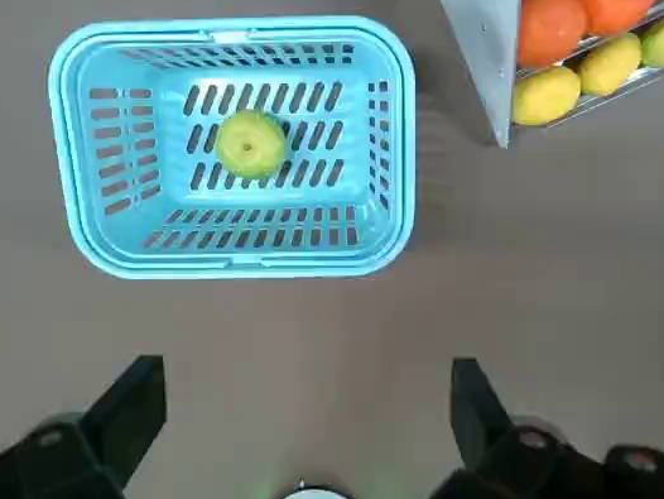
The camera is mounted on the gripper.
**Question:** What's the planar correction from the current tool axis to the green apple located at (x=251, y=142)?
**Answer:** It's 9.4 cm to the left and 7.2 cm up in the gripper's frame.

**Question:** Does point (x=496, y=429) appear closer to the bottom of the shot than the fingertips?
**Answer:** Yes.

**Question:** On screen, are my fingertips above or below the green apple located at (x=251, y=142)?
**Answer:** The fingertips appear below the green apple located at (x=251, y=142) in the frame.

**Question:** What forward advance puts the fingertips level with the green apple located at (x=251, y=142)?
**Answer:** About 40.4 cm.

